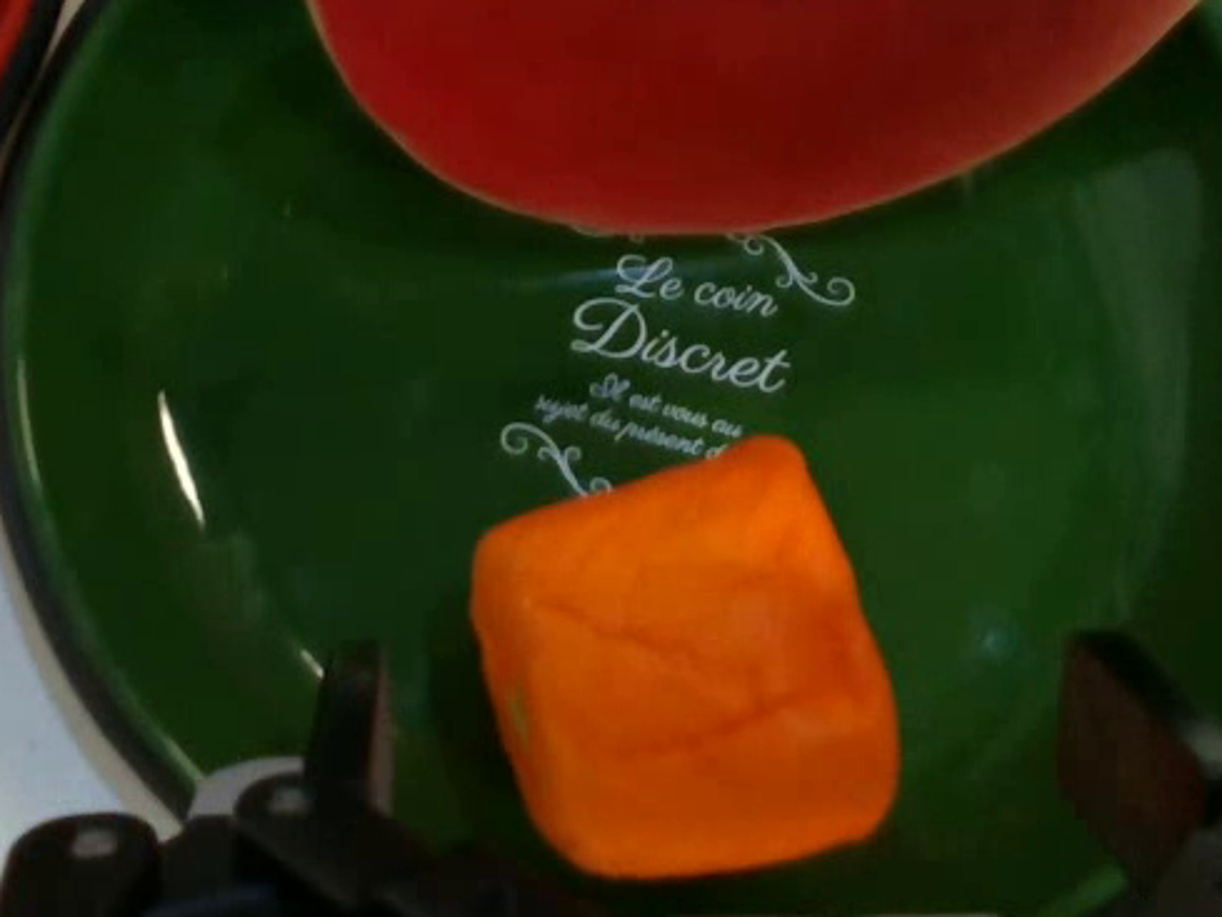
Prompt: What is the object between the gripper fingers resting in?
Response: It is resting in the green dish.

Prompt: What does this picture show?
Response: A robot gripper's view of a green dish holding an orange block-shaped object, with a smooth red object at the top of the frame.

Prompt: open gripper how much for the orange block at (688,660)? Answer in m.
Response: 0.057 metres.

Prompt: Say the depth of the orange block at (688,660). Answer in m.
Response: 0.215 metres.

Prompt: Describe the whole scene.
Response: A shiny green dish with a dark rim and white French lettering fills most of the view. An orange, rounded block with creases on its surface sits in it, and part of a smooth red object shows at the top. Dark gripper fingers reach in from the lower left and lower right, and a pale surface is visible at the left.

